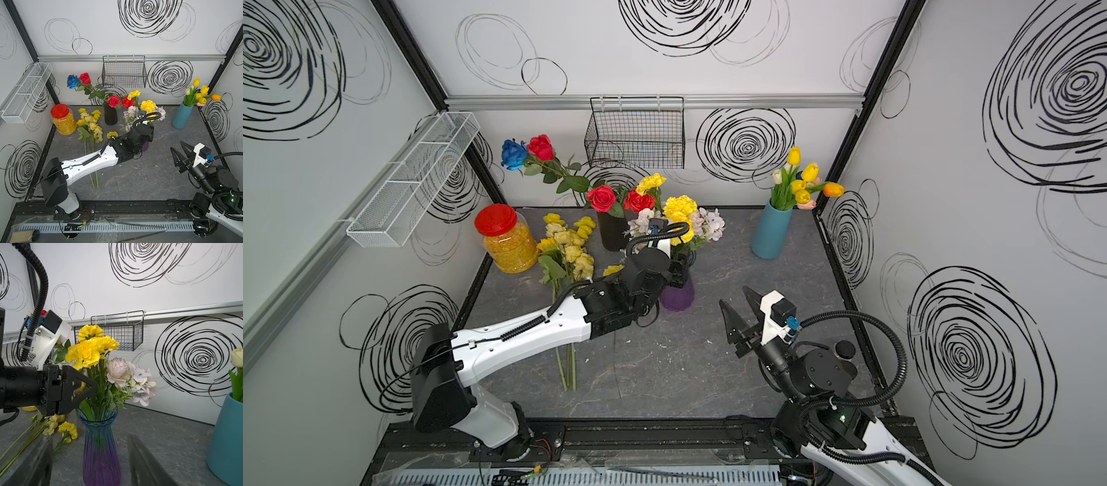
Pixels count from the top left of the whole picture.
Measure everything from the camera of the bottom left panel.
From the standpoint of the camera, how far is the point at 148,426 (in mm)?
605

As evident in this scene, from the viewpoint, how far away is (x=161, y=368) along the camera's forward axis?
2.256 feet

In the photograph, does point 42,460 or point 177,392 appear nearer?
point 42,460

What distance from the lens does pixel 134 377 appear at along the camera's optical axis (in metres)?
0.293

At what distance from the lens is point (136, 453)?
83 mm

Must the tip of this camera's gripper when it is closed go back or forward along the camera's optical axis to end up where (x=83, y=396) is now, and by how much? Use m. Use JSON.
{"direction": "forward", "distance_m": 0.123}

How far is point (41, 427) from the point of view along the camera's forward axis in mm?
527

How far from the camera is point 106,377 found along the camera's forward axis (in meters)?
0.298

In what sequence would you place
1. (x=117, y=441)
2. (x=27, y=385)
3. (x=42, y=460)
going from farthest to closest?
1. (x=117, y=441)
2. (x=27, y=385)
3. (x=42, y=460)

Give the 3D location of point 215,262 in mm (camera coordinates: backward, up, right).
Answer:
(-529, 314, 297)

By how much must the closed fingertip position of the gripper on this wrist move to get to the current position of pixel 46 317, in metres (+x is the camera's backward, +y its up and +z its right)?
(-0.102, 0.120, -0.096)

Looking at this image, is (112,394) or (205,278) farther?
(205,278)

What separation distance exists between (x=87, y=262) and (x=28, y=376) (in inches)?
27.18

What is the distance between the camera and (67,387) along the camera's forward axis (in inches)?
7.15

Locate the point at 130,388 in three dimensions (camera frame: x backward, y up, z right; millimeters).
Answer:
(-292, -46, 16)

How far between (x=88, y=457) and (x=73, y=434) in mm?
204

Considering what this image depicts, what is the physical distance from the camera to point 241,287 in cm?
53.0

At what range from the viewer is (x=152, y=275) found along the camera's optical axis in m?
0.589

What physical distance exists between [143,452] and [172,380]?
0.642 metres

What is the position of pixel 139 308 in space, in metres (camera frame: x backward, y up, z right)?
(-0.636, 0.231, 0.074)

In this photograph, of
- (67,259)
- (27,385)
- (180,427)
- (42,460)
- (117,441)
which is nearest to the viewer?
(42,460)

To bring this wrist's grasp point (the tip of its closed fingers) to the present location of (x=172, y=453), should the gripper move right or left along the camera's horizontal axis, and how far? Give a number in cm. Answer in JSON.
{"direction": "right", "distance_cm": 17.9}

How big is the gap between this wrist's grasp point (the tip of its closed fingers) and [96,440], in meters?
0.251

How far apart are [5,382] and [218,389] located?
71.2 cm

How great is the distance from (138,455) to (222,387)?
2.165 ft

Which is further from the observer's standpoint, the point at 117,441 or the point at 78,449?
the point at 117,441

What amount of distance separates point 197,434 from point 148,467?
0.613 metres
